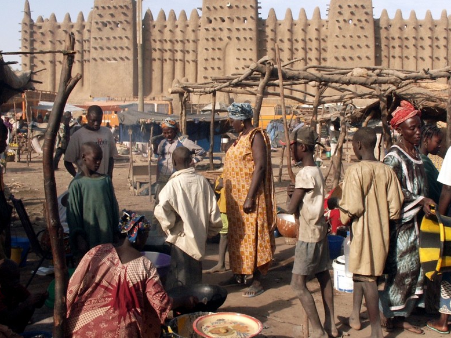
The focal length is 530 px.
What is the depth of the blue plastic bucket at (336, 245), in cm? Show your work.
Edge pixels: (333, 234), (333, 260)
Real size ~ 28.0 cm
Size in pixels = 260 - 234 = 26 px
Depth = focal length * real size / size in pixels = 530 * 28.0 / 26 = 570.8 cm
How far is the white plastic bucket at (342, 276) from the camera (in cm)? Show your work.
Edge pixels: (341, 255), (343, 292)
Real size ~ 35.4 cm
Size in pixels = sqrt((343 - 341)**2 + (292 - 255)**2) = 37 px
Depth = focal length * real size / size in pixels = 530 * 35.4 / 37 = 507.1 cm
